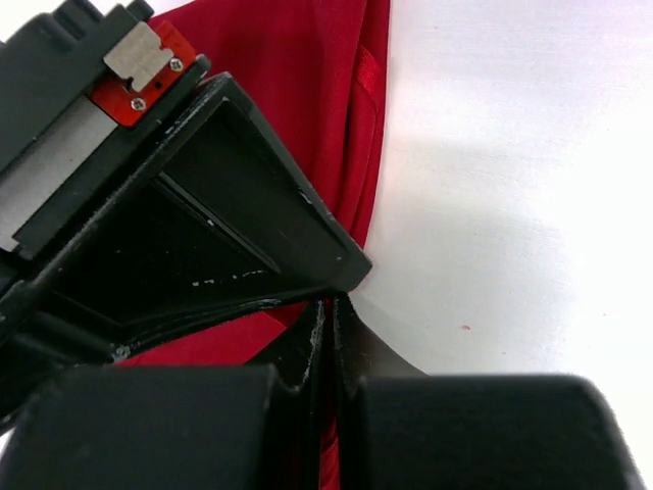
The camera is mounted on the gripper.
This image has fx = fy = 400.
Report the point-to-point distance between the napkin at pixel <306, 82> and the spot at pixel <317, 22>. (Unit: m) 0.021
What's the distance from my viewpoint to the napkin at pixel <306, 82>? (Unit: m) 0.152
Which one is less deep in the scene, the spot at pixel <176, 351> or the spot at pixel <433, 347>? spot at pixel <433, 347>
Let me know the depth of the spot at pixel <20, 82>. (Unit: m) 0.061
